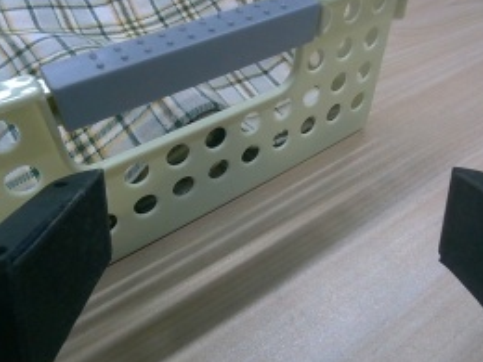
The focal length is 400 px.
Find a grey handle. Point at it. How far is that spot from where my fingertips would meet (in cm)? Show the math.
Where the fingertips would meet: at (277, 184), depth ≈ 11.4 cm
Grey handle: at (108, 80), depth ≈ 9.2 cm
Ahead = object depth - fingertip depth = 9.2 - 11.4 = -2.2 cm
Right of the fingertips ≈ -4.0 cm
Down from the fingertips ≈ -2.5 cm
Total distance = sqrt(ahead^2 + right^2 + down^2) = sqrt((-2.2)^2 + (-4.0)^2 + (-2.5)^2) = 5.2 cm
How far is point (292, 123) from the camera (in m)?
0.163
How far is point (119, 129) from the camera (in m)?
0.148
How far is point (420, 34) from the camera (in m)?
0.285
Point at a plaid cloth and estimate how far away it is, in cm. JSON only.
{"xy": [77, 6], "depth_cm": 22.2}
